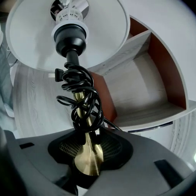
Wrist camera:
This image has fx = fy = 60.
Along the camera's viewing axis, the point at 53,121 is 0.271 metres out.
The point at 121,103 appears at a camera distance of 0.295 metres.
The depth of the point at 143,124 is 0.139 metres.
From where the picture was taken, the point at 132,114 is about 0.248 metres away.
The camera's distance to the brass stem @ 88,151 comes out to 0.079 metres.
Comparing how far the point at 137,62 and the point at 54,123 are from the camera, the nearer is the point at 137,62.
